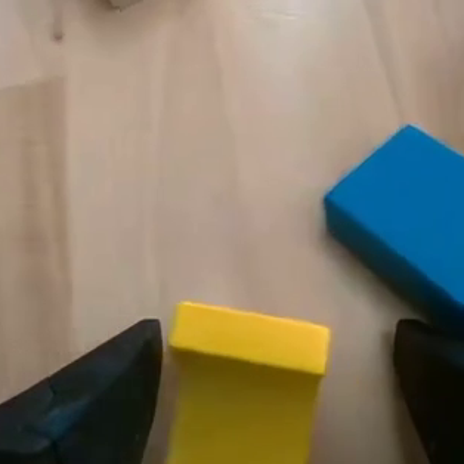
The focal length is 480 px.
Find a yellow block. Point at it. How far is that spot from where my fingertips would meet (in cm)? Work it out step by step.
Where the fingertips would meet: at (282, 344), depth ≈ 10.9 cm
Yellow block: at (248, 353), depth ≈ 8.6 cm
Forward = object depth - fingertip depth = 8.6 - 10.9 = -2.3 cm
Right of the fingertips ≈ -0.8 cm
Down from the fingertips ≈ -0.2 cm
Distance = √(forward² + right² + down²) = √((-2.3)² + (-0.8)² + (-0.2)²) = 2.4 cm
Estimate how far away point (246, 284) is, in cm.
12.1
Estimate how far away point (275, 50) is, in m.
0.141
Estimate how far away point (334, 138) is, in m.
0.131
